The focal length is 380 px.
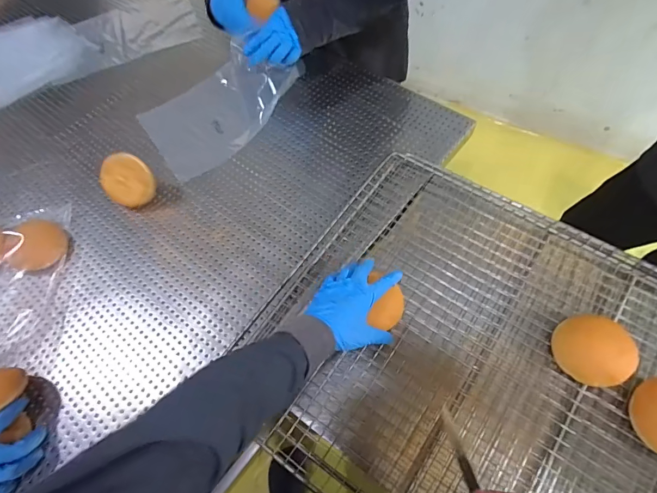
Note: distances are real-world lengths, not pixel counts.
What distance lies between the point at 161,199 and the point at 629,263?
82.8 centimetres

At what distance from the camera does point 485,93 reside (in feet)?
5.92

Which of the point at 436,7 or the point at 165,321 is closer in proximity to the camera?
the point at 165,321

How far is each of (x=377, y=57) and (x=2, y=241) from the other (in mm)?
889

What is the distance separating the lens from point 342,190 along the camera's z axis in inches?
29.47

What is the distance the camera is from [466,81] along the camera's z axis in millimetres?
1811

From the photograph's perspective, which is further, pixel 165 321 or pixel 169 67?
pixel 169 67

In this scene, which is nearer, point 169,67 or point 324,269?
point 324,269

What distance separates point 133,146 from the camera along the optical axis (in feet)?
2.67

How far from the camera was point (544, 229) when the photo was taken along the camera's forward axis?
665 millimetres

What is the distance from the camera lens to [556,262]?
25.41 inches

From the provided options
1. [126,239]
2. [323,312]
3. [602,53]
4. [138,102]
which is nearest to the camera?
[323,312]

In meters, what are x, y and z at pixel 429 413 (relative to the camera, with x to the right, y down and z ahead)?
(0.140, 0.233, 0.532)

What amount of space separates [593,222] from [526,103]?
1.09 m

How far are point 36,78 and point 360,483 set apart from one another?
1.16 m

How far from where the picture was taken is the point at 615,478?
490mm

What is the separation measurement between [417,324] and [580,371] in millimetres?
222

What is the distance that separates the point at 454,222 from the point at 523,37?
4.228 ft

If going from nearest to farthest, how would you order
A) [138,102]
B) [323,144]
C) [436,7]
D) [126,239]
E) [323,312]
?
1. [323,312]
2. [126,239]
3. [323,144]
4. [138,102]
5. [436,7]

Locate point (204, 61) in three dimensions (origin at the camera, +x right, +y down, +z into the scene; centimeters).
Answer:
(-31.0, -46.0, 97.2)

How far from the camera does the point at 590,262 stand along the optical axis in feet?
2.09

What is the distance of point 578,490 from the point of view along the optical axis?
48.4 centimetres

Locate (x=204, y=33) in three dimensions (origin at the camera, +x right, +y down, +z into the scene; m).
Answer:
(-0.321, -0.547, 1.008)
